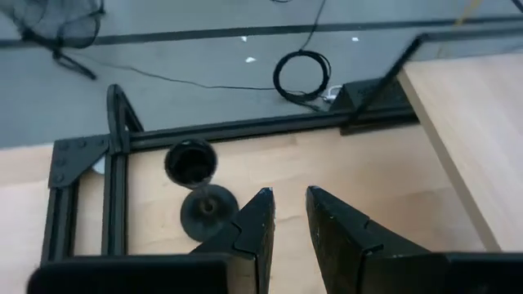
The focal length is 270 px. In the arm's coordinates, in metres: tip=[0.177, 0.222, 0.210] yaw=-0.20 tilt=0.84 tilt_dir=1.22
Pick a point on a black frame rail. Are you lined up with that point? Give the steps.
Black frame rail: at (117, 184)
Where the gripper would land if lowered vertically: (242, 253)
Gap right in the picture: about -0.146 m
Gap up in the picture: about 0.070 m
Picture right, in the arm's axes = (cos(yaw), sin(yaw)) = (cos(-0.20), sin(-0.20)) = (0.980, -0.199)
Picture up, in the arm's axes = (-sin(yaw), cos(yaw)) = (0.199, 0.980)
Move = gap right * picture right + gap up * picture up = -0.146 * (0.980, -0.199) + 0.070 * (0.199, 0.980) = (-0.129, 0.098) m
Target = tip + move = (0.177, 0.222) + (-0.129, 0.098) = (0.048, 0.320) m
Length of the move = sqrt((-0.129)^2 + 0.098^2) = 0.162 m
Lined up (within 0.02 m)? 0.162 >= 0.02, so no
